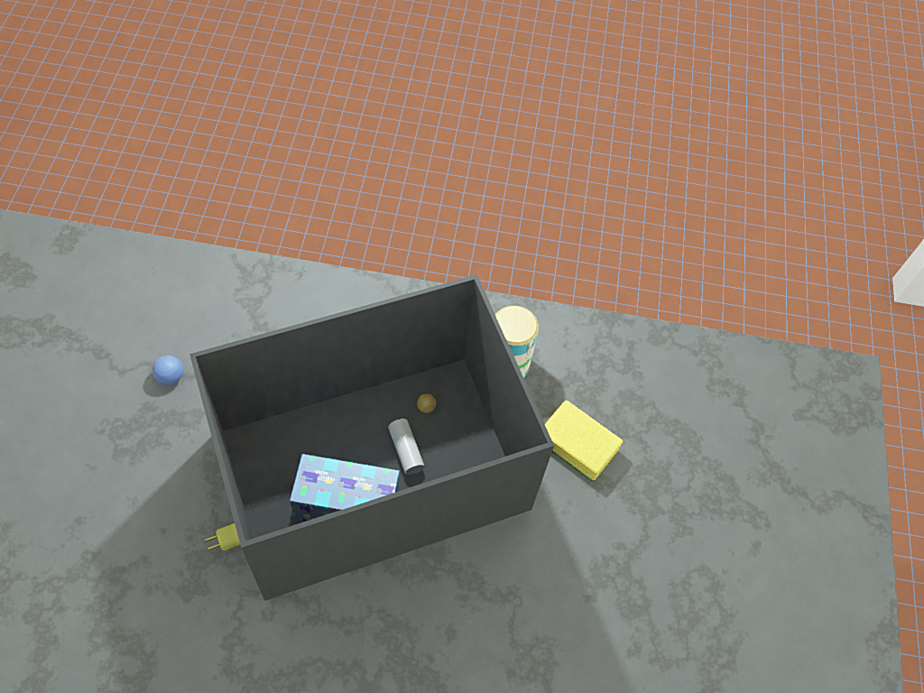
What distance is the surface at [299, 407] from the camera at?
A) 3.0 meters B) 6.5 meters C) 1.4 meters
C
Please verify whether the lens is less than 2.4 meters from the cylinder seen at [406, 447].
A) No B) Yes
B
Determine whether the ball seen at [426, 402] is positioned farther from the camera than the surface at [518, 281].
A) No B) Yes
A
If you stretched a string from the surface at [111, 291] straight to the sponge seen at [581, 440], how long would it be?
A) 1.2 meters B) 0.8 meters
B
